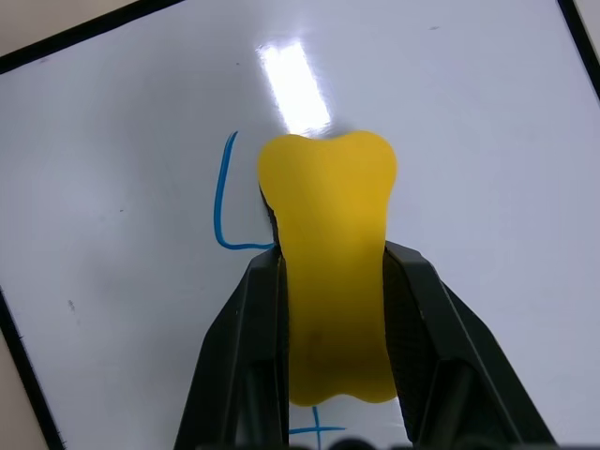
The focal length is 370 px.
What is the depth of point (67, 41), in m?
0.112
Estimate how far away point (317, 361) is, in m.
0.092
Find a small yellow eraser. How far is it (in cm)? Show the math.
Position in the image: (325, 187)
Endpoints: (325, 139), (339, 393)
Span in pixels = √((339 − 325)² + (393 − 139)²) = 254 px
Real span ≈ 6.4 cm
Depth = focal length × real span / span in pixels = 370 × 6.4 / 254 = 9.3 cm
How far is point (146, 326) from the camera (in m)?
0.117
